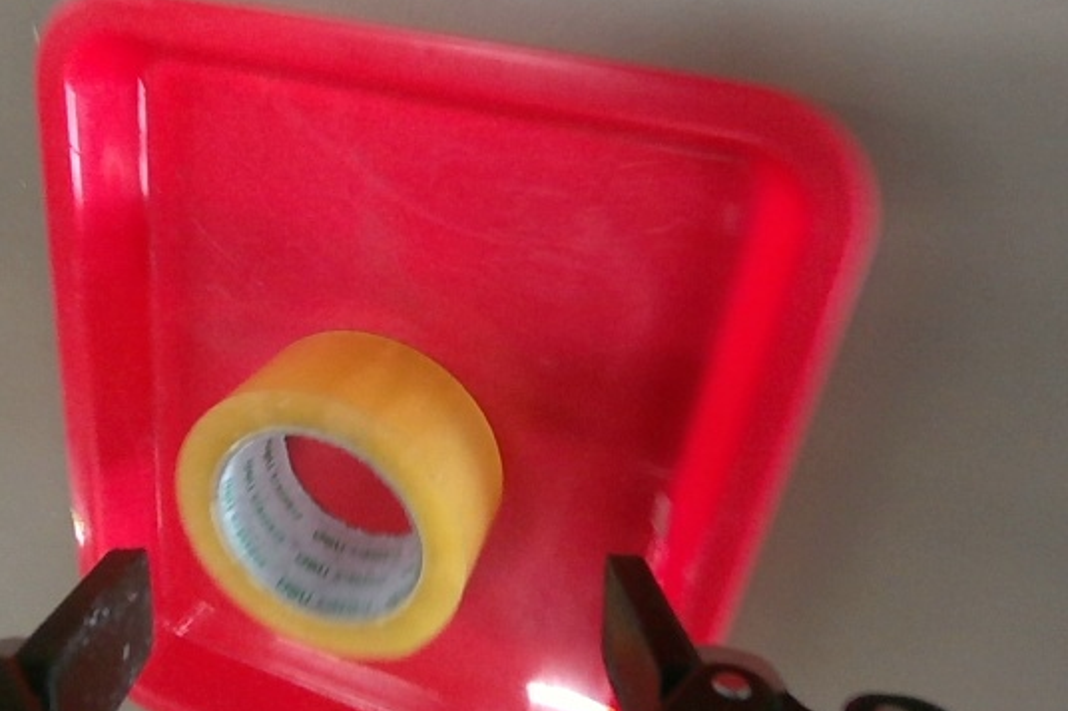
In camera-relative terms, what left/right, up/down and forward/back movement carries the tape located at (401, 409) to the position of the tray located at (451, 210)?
Right: 0.7 in, up: 2.7 in, forward: 0.2 in.
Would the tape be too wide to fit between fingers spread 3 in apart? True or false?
True.
